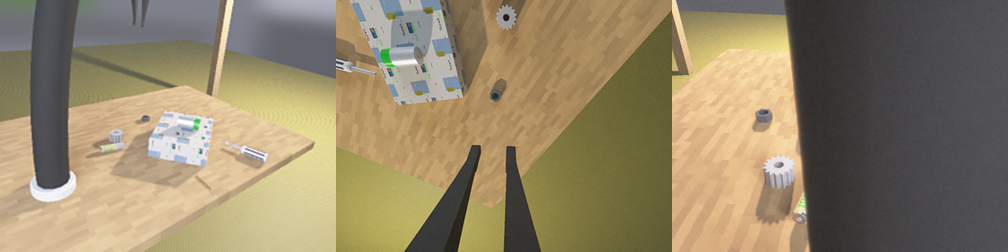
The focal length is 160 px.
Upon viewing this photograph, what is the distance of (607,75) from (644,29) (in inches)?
4.17

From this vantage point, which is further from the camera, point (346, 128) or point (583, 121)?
point (583, 121)

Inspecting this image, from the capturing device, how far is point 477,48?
14.12 inches

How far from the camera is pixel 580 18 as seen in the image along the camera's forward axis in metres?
0.332

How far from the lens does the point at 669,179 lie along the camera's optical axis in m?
1.515

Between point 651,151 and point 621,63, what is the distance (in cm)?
143.4

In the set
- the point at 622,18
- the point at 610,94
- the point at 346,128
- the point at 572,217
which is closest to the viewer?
the point at 622,18

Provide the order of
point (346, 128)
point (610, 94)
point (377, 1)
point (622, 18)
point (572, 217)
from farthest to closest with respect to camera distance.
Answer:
point (572, 217) > point (610, 94) > point (346, 128) > point (622, 18) > point (377, 1)

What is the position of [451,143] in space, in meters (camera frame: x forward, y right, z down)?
(0.476, -0.154, 0.051)

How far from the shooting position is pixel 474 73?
15.12 inches

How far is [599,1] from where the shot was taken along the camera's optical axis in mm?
319

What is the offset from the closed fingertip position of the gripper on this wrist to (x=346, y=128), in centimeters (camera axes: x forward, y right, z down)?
(34.1, -43.4, -0.8)

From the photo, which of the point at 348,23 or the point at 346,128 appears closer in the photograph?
the point at 348,23

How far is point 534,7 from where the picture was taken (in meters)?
0.324

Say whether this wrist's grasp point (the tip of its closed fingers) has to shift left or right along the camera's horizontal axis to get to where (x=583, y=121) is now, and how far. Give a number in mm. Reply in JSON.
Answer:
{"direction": "right", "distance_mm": 610}

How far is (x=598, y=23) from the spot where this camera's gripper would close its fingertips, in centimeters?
37.6

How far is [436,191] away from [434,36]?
1.625 meters

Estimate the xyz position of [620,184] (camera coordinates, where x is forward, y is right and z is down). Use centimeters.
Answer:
(154.7, 110.8, 55.5)

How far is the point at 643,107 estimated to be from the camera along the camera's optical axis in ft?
3.902

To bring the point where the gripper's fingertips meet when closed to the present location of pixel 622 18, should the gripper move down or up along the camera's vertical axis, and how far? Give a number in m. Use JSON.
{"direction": "up", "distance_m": 0.236}

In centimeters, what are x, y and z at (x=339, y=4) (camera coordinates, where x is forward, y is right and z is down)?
(32.4, -32.7, -24.2)

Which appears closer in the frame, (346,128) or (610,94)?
(346,128)

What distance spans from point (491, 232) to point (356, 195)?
4.840ft

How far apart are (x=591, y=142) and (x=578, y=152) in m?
0.131

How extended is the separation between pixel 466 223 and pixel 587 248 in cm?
156.5

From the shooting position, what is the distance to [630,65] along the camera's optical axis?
105.5 cm

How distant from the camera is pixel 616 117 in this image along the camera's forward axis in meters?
1.228
